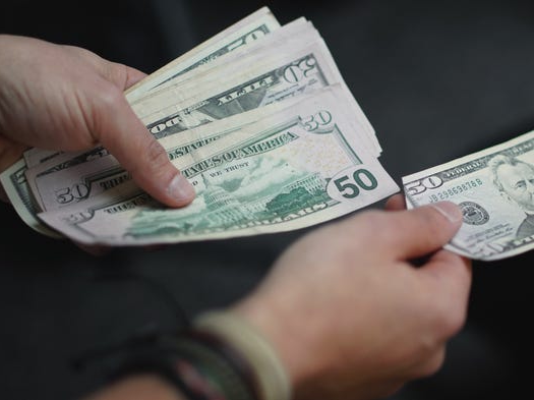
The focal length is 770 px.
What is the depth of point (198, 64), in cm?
37.7
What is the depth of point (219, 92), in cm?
37.5
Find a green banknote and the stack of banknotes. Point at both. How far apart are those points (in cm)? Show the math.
Green banknote: at (246, 181), depth: about 36.0 cm
Stack of banknotes: at (223, 146), depth: about 36.7 cm
Difference in the image plane: about 2.1 cm
Depth difference = 36.7 - 36.0 = 0.7 cm
Distance = sqrt(difference in the image plane^2 + depth difference^2) = sqrt(2.1^2 + 0.7^2) = 2.2 cm
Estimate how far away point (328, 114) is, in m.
0.380
